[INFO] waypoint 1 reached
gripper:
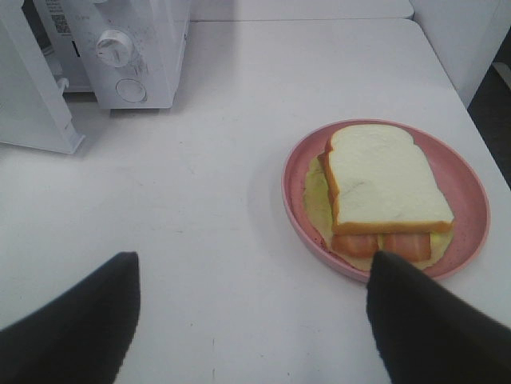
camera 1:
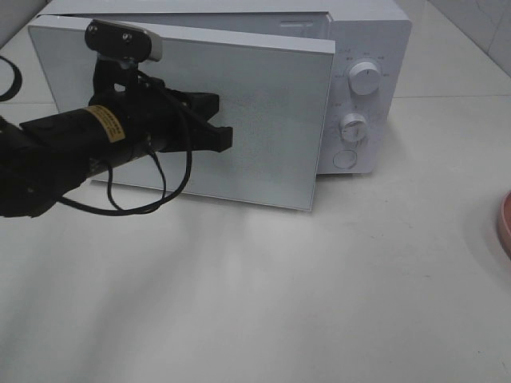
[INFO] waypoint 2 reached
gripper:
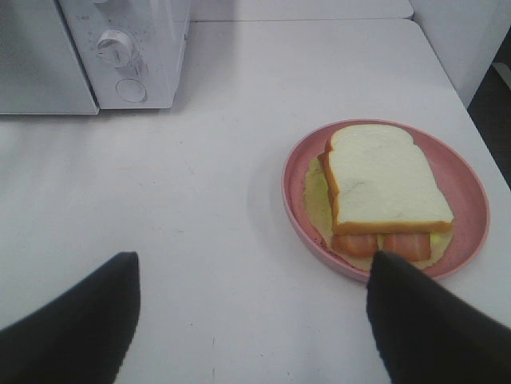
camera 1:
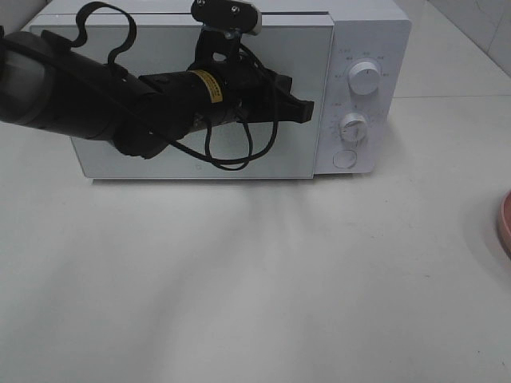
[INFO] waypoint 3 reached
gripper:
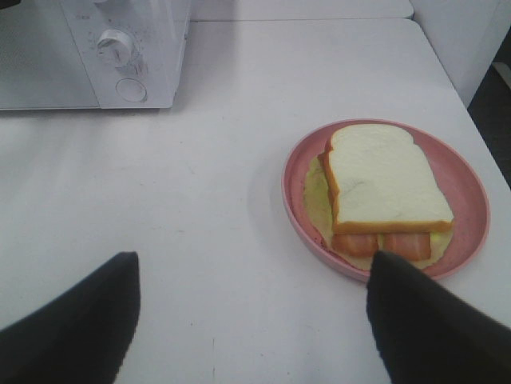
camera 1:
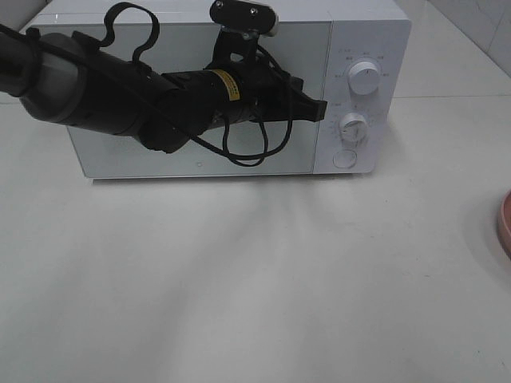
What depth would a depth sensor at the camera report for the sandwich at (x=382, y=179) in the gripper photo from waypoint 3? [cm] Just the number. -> 39.4
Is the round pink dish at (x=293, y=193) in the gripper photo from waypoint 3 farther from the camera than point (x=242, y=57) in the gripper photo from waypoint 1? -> no
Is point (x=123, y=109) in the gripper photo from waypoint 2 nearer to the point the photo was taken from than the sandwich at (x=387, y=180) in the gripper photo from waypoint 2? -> no
